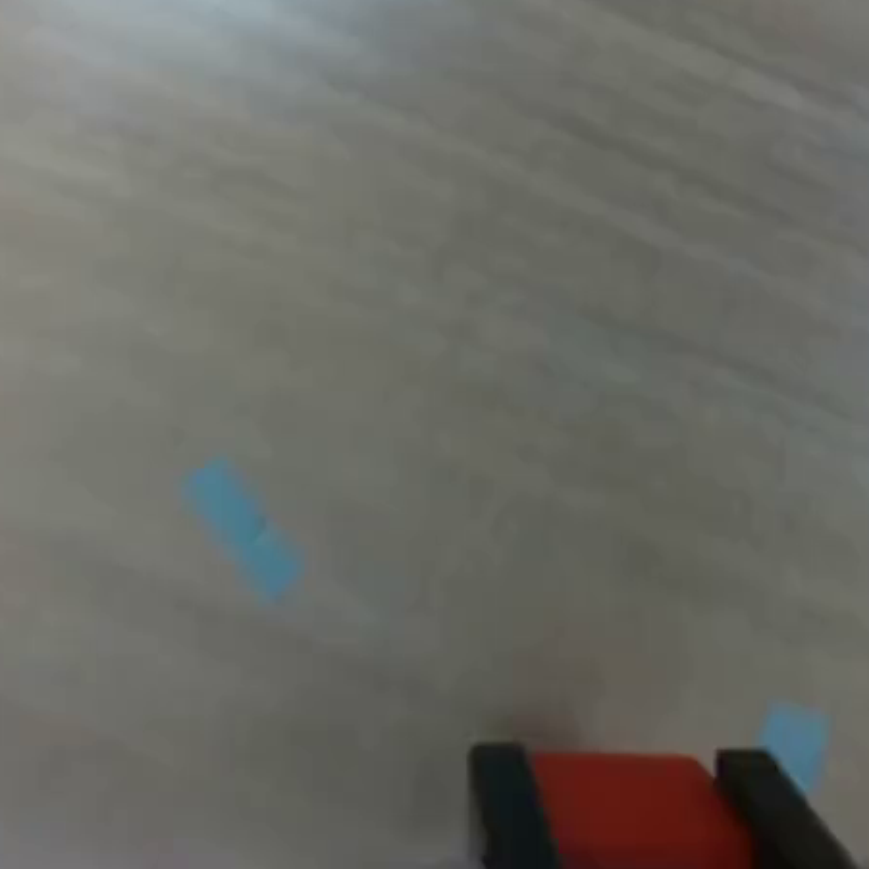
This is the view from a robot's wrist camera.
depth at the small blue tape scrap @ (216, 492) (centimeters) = 18
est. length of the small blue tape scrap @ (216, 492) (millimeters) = 23
